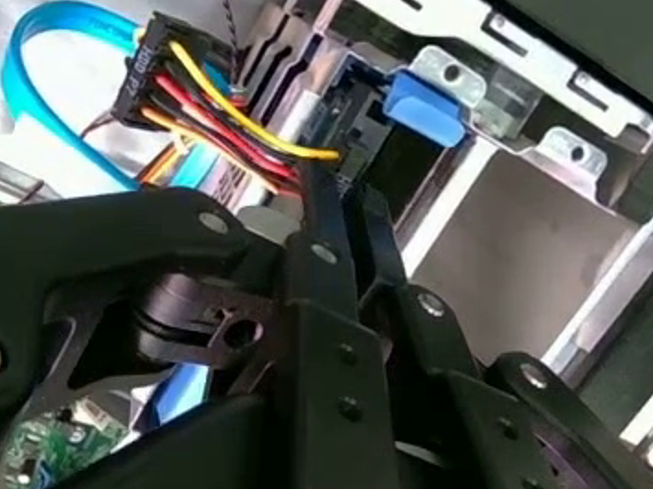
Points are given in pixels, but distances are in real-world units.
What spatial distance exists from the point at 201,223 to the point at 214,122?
43mm

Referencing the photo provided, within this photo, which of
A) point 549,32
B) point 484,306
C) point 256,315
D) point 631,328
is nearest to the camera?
point 256,315

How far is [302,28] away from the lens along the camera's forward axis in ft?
0.694

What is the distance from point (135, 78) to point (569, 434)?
4.12 inches

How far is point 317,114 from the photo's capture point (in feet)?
0.536

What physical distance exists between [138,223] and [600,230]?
0.135 metres

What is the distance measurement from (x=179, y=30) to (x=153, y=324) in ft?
0.230

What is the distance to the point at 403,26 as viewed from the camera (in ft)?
0.448

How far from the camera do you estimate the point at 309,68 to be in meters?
0.178

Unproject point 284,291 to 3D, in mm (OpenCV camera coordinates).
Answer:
(-6, 7, 109)

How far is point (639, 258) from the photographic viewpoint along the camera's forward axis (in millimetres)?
168

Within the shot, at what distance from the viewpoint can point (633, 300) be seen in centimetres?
16.9

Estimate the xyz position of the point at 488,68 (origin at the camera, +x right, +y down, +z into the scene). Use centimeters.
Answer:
(3.4, -3.7, 15.6)

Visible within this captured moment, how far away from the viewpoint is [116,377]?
11.1 cm

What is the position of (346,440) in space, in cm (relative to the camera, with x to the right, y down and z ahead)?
(0.2, 2.1, 7.9)

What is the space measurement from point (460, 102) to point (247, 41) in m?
0.146

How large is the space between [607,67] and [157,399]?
0.405 ft

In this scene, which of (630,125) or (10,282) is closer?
(10,282)

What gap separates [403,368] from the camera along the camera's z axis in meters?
0.113

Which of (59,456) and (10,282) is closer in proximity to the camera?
(10,282)

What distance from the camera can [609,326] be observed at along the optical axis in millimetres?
171

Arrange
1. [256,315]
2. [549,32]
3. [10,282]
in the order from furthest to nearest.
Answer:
[549,32], [256,315], [10,282]

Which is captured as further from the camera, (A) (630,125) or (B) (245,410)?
(A) (630,125)
